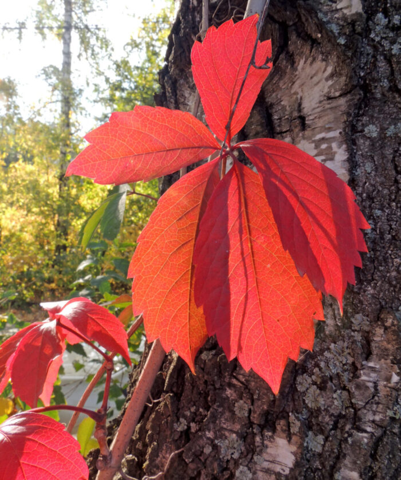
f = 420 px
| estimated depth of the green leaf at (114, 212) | 12 in |
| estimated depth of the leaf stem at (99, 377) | 10 in |
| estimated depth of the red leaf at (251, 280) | 7 in |
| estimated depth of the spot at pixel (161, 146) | 7 in |
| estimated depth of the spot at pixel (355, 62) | 9 in |
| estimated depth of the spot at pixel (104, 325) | 8 in |
